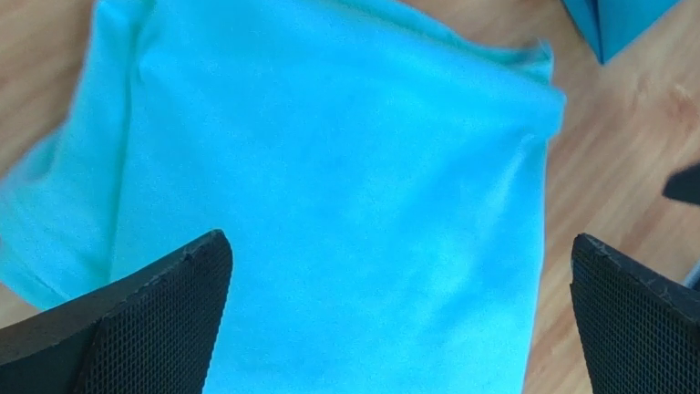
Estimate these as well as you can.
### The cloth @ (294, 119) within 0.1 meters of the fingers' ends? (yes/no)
no

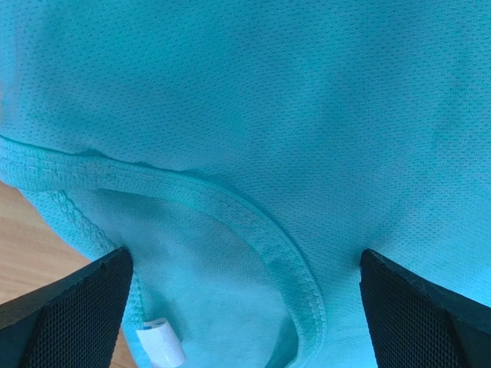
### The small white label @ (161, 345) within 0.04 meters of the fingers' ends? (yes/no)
no

